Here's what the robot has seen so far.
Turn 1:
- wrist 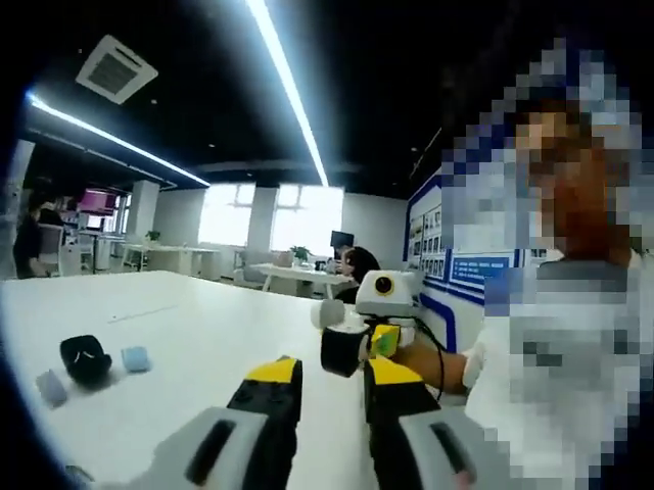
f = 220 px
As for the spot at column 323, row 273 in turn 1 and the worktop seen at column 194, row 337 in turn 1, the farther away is the spot at column 323, row 273 in turn 1.
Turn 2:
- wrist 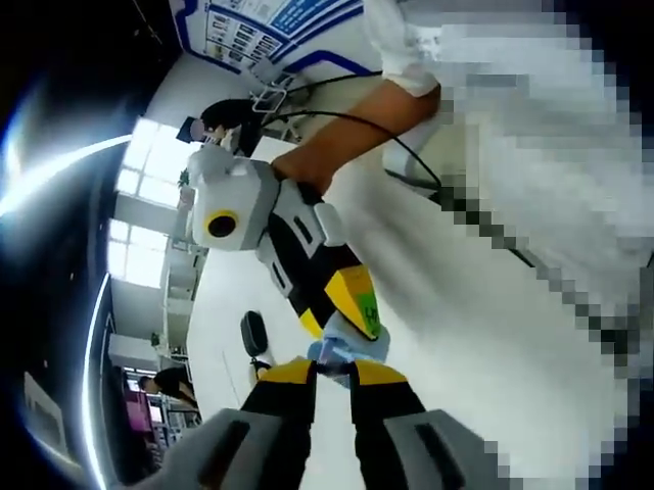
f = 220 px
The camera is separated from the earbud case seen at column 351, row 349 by thirteen centimetres.
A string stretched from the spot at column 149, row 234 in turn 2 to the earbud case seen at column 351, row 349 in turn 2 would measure five hundred twenty-two centimetres.
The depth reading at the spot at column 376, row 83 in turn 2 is one hundred forty-two centimetres.
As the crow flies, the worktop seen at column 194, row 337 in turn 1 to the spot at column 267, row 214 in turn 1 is four hundred ninety-six centimetres.
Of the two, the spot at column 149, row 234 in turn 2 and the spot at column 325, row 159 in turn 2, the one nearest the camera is the spot at column 325, row 159 in turn 2.
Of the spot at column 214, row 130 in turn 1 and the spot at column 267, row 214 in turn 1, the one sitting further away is the spot at column 267, row 214 in turn 1.
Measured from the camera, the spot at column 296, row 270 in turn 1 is two hundred fifty-four centimetres away.
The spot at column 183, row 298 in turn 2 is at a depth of three hundred eighty-nine centimetres.
